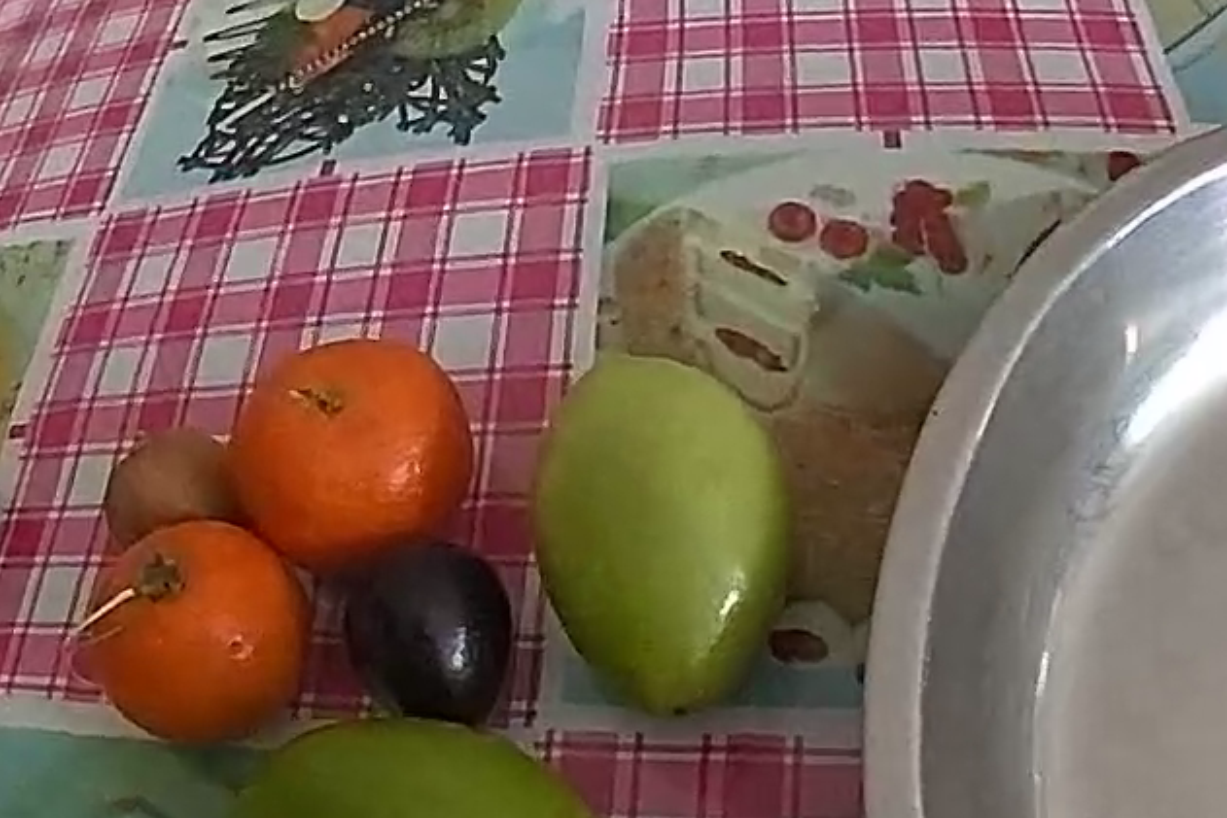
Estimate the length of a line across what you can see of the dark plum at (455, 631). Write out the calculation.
Actual size ≈ 2.6 cm
Opposite edges: (356, 672), (513, 609)
Size in pixels = √((513 − 356)² + (672 − 609)²) = 169 px
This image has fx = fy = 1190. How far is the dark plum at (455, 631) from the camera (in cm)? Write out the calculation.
Depth = focal length × actual size / size in pixels = 1190 × 2.6 / 169 = 18.3 cm
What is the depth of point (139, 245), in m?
0.261
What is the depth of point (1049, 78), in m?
0.218
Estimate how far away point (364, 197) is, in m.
0.246
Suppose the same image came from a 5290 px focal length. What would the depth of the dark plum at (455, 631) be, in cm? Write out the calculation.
Depth = focal length × actual size / size in pixels = 5290 × 2.6 / 169 = 81.4 cm
